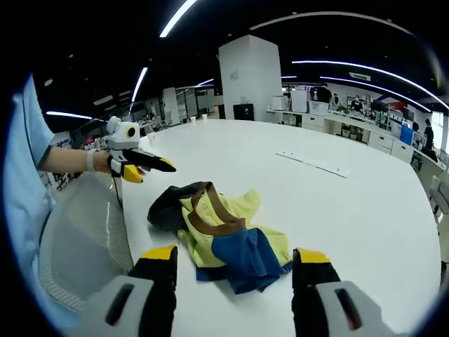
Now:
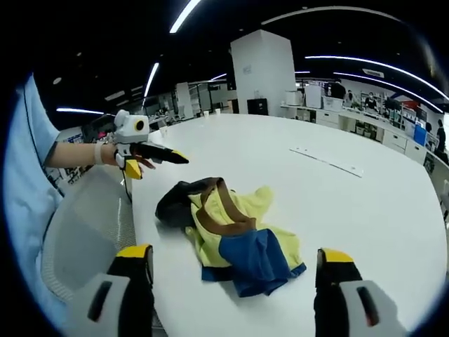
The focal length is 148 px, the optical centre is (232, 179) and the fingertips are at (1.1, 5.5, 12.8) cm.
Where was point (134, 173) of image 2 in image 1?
[133, 178]
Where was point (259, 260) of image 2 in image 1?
[251, 257]
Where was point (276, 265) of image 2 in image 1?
[268, 261]
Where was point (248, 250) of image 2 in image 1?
[240, 248]
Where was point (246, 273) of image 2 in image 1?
[239, 270]
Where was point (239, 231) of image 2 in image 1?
[230, 231]
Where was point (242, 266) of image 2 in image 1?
[235, 263]
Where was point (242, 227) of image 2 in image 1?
[232, 228]
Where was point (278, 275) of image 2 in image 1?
[270, 271]
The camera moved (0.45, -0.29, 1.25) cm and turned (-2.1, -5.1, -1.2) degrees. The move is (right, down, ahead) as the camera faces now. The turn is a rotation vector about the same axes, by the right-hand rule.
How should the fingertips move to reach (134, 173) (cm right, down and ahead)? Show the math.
Same point in image 1: (133, 178)
Lens distortion: too large to triangulate
Depth by eye ≈ 20.8 cm
Right of the camera ≈ -16.4 cm
Down from the camera ≈ -1.0 cm
From the fingertips = (right, down, depth) - fingertips = (-16.4, -1.0, 20.8) - (1.1, 5.5, 12.8) = (-17.5, -6.5, 8.0) cm
Between the fingers? no
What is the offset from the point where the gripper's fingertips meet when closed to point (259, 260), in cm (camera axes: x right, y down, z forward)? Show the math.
Same point in image 1: (251, 257)
Lens distortion: too large to triangulate
Depth by eye ≈ 14.8 cm
Right of the camera ≈ 3.0 cm
Down from the camera ≈ 9.2 cm
From the fingertips = (right, down, depth) - fingertips = (3.0, 9.2, 14.8) - (1.1, 5.5, 12.8) = (1.9, 3.7, 2.0) cm
Between the fingers? no
